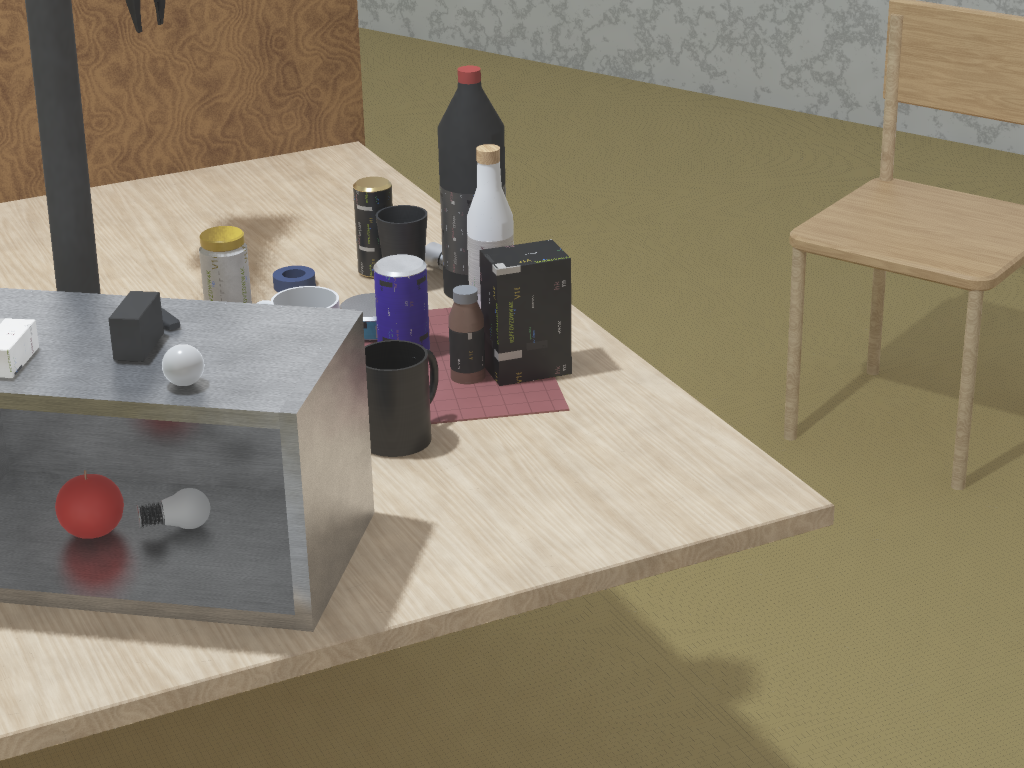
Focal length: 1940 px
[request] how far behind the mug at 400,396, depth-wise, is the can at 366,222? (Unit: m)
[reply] 0.5
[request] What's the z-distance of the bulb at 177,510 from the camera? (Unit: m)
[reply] 2.0
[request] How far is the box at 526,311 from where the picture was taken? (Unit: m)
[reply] 2.3
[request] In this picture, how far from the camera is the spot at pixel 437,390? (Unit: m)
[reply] 2.4
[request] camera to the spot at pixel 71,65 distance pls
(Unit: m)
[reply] 2.1
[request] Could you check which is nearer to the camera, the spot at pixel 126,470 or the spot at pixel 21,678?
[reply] spot at pixel 21,678
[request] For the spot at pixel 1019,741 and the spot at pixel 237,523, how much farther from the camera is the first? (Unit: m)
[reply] 1.1
